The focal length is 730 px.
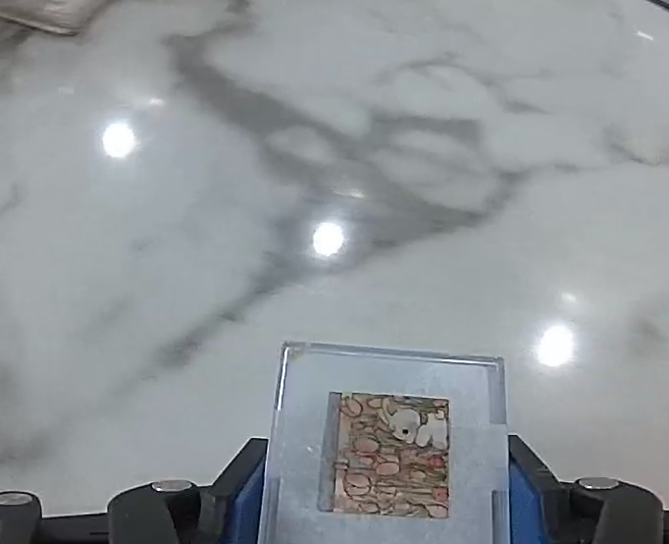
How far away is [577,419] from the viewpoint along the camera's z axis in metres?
0.237

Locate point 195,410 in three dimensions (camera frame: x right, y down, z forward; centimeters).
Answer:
(-4.3, 4.2, 21.9)

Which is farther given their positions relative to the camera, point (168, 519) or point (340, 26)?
point (340, 26)

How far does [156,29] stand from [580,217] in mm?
210

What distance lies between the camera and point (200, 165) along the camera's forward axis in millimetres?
277

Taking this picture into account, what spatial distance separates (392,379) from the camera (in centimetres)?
13.8

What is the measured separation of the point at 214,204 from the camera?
0.267 meters

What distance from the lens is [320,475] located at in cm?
12.8

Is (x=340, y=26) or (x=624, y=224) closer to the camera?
(x=624, y=224)

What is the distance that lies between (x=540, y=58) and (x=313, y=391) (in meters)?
0.284

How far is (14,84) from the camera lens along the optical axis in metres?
0.289

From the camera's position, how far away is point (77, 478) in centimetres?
19.9

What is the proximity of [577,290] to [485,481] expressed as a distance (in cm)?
16.1

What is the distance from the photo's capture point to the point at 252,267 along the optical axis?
253mm

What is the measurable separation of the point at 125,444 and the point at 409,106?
19.1cm

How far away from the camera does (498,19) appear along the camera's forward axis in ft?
1.234

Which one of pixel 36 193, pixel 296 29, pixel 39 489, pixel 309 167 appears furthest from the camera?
pixel 296 29

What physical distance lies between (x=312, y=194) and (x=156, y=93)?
8.4 cm

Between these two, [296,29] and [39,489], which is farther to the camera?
[296,29]

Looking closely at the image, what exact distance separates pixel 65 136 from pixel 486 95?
0.190m

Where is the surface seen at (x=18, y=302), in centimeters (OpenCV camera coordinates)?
(-10.6, 1.0, 22.9)

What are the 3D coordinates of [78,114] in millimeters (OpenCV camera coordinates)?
(-106, -64, 284)

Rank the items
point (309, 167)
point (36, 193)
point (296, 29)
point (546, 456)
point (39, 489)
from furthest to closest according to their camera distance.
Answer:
point (296, 29) → point (309, 167) → point (36, 193) → point (546, 456) → point (39, 489)
